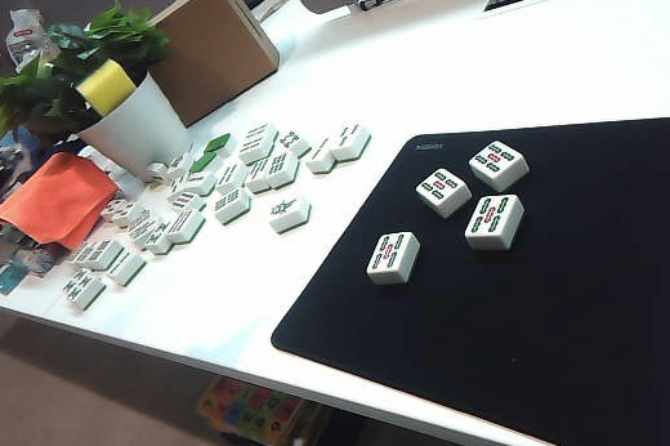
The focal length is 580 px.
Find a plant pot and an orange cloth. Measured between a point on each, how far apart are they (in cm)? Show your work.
Plant pot: pixel (143, 120), depth ≈ 96.5 cm
Orange cloth: pixel (58, 197), depth ≈ 97.7 cm
Difference in the image plane ≈ 19.2 cm
Depth difference = 97.7 - 96.5 = 1.2 cm
Straight-line distance = √(difference in the image plane² + depth difference²) = √(19.2² + 1.2²) = 19.2 cm
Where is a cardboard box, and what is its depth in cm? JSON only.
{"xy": [215, 29], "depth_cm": 103.7}
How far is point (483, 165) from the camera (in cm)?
52.4
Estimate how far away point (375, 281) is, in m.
0.52
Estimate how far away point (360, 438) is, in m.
1.42
